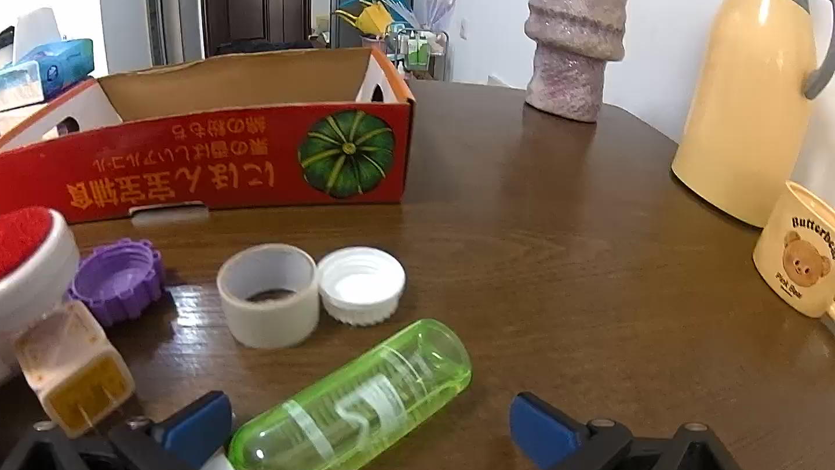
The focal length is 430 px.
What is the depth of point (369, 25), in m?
2.248
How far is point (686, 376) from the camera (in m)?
0.176
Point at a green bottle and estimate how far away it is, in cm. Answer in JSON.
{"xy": [352, 412], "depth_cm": 13.2}
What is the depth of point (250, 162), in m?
0.251
